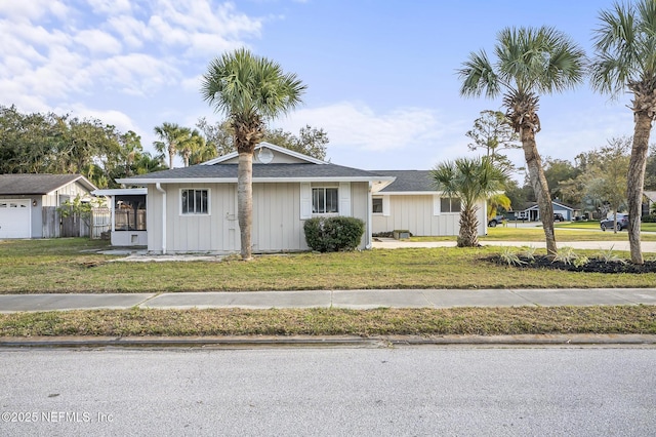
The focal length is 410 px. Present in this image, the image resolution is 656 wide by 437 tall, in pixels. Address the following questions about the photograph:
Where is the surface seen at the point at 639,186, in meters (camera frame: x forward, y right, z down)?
(9.61, 7.28, -0.76)

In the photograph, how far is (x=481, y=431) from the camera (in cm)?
288

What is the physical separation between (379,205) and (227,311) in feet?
54.2

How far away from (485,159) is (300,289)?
953 centimetres

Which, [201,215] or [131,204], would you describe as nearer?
[201,215]

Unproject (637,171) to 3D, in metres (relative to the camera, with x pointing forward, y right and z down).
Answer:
(9.60, 7.23, -1.09)

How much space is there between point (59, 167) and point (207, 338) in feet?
121

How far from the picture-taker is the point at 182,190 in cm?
1420

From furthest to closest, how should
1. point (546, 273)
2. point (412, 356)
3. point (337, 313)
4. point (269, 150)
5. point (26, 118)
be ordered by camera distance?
point (26, 118)
point (269, 150)
point (546, 273)
point (337, 313)
point (412, 356)

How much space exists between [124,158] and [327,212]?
29.3 meters

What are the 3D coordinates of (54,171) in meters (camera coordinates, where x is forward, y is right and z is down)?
(34.81, -23.17, -3.96)

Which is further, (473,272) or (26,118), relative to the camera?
(26,118)

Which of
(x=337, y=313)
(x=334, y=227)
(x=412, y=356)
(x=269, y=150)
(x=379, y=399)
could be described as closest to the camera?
(x=379, y=399)

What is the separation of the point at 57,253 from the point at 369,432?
14.6 meters

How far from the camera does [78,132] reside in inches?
1355

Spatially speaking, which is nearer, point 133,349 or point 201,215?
point 133,349

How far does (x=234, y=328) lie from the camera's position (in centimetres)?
523

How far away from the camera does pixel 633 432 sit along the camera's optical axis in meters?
2.84

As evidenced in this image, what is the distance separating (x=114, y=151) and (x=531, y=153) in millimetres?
35384

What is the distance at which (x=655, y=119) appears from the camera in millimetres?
9586

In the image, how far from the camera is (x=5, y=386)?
3.71 metres

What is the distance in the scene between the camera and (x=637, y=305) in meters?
6.23

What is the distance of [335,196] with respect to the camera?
1445 cm
